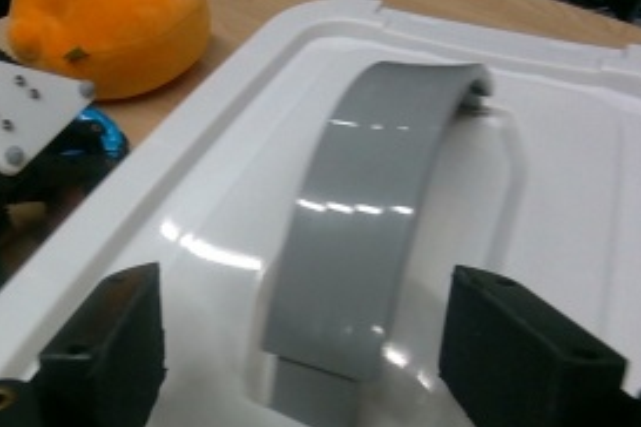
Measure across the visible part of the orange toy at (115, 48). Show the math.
True size ~ 13.7 cm
Opposite edges: (12, 48), (205, 48)
Size in the image = 205 - 12 = 193 px
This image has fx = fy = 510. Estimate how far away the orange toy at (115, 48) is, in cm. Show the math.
Distance from the camera = focal length * true size / size in the image = 510 * 13.7 / 193 = 36.2 cm
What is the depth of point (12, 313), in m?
0.13
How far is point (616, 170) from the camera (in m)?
0.16
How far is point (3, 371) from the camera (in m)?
0.12
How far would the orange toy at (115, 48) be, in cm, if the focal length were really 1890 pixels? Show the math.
Distance from the camera = focal length * true size / size in the image = 1890 * 13.7 / 193 = 134.2 cm
